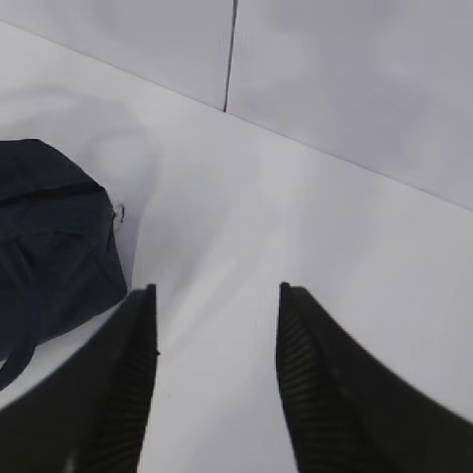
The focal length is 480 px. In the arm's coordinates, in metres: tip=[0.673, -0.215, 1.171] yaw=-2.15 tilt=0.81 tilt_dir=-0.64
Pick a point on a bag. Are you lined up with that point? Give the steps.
Bag: at (11, 261)
Where the gripper would land if lowered vertically: (187, 388)
Offset right in the image ≈ -0.126 m
Offset up in the image ≈ 0.079 m
Image right, in the arm's axes = (cos(yaw), sin(yaw)) = (cos(-2.15), sin(-2.15)) = (-0.547, -0.837)
Image up, in the arm's axes = (-sin(yaw), cos(yaw)) = (0.837, -0.547)
Move = offset right × image right + offset up × image up = -0.126 × (-0.547, -0.837) + 0.079 × (0.837, -0.547) = (0.135, 0.062) m
New position = tip + move = (0.673, -0.215) + (0.135, 0.062) = (0.808, -0.153) m
Distance to move = √(0.135² + 0.062²) = 0.149 m
Lined up (within 0.02 m)? 0.149 ≥ 0.02, so no
